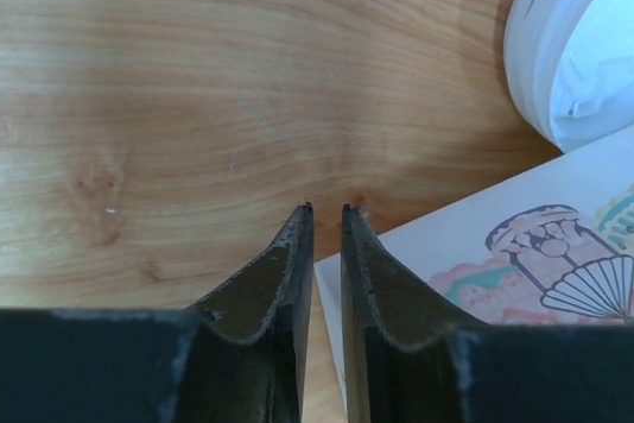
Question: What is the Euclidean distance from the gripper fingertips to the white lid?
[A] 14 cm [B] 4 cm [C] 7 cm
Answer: [A] 14 cm

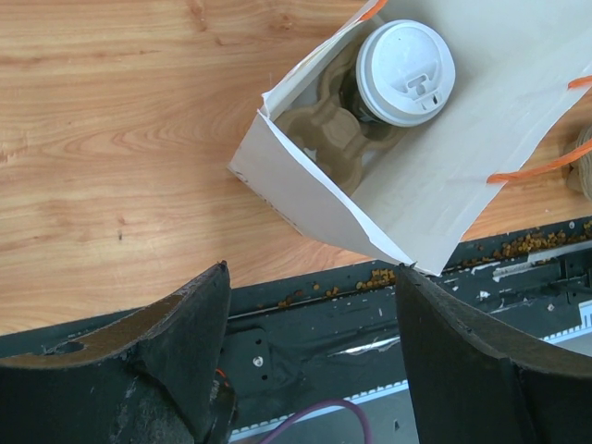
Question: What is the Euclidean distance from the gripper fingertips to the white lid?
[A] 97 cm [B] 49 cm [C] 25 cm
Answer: [C] 25 cm

